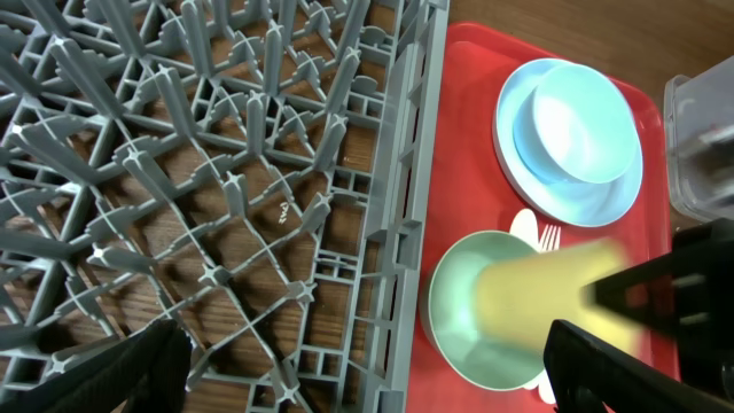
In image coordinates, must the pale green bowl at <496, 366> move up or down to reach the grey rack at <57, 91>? up
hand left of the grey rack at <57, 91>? nope
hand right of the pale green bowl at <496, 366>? nope
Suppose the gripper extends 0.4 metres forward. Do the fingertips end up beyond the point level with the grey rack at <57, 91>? yep
